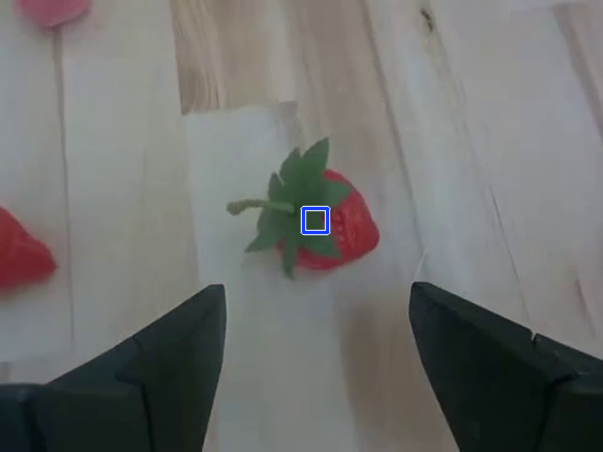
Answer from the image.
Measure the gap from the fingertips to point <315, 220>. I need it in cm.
2.4cm.

